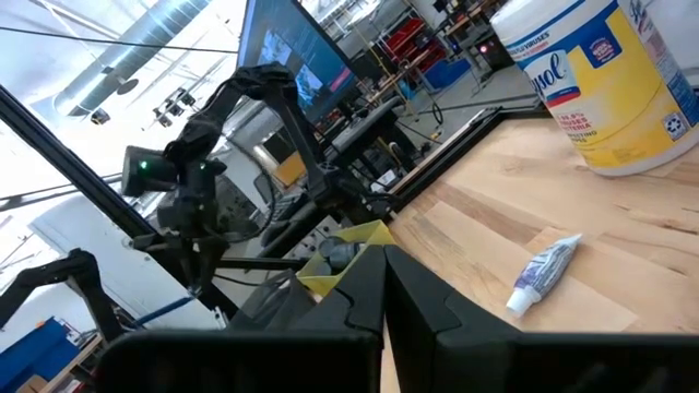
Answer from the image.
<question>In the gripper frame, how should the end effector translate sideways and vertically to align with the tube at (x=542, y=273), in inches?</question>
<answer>6.5 in to the right, 4.8 in down</answer>
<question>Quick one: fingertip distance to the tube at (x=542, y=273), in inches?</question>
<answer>10.9 in</answer>
